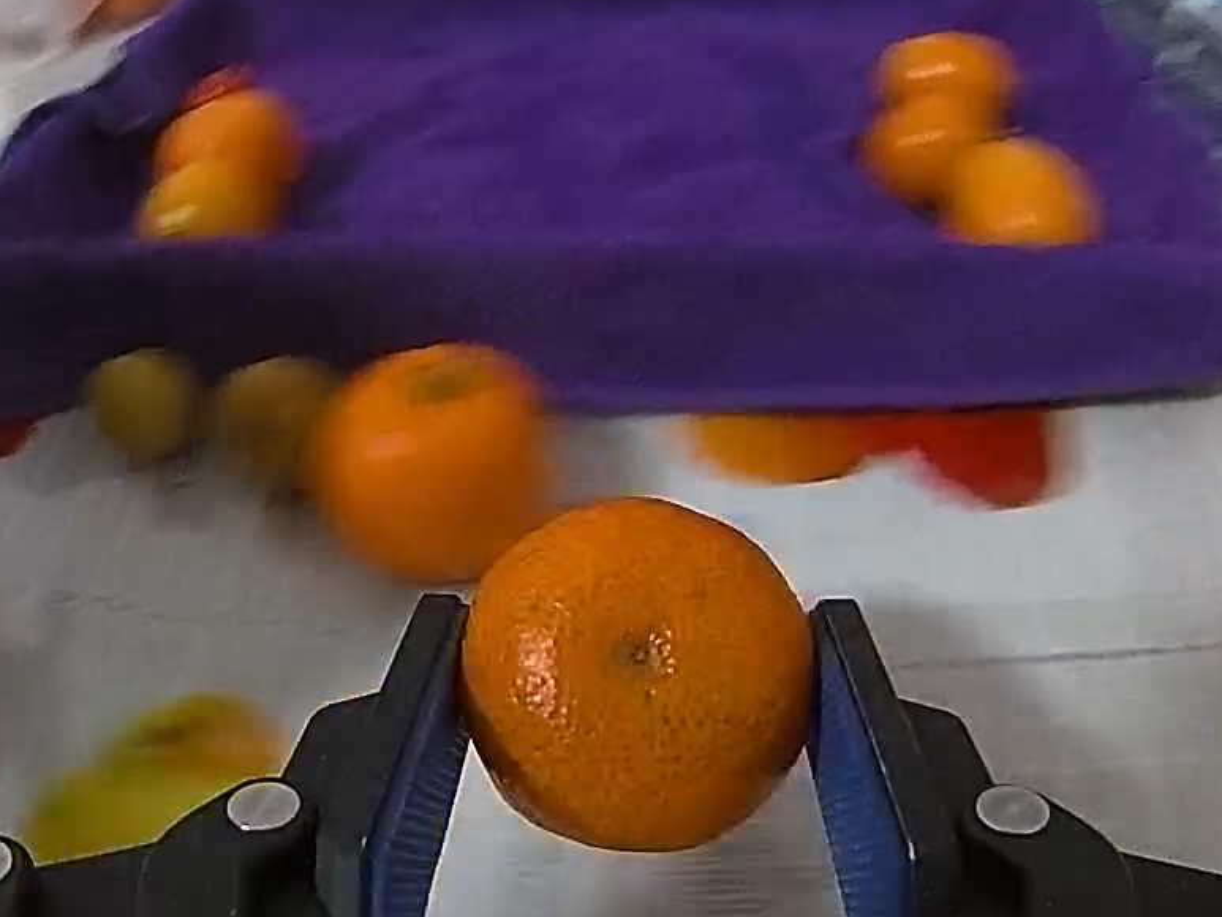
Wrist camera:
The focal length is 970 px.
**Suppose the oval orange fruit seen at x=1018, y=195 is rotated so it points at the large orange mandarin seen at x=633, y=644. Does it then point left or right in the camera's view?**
left

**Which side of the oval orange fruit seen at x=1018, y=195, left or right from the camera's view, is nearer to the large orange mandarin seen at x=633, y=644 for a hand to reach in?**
left

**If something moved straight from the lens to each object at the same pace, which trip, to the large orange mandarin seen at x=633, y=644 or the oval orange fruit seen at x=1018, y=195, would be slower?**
the oval orange fruit

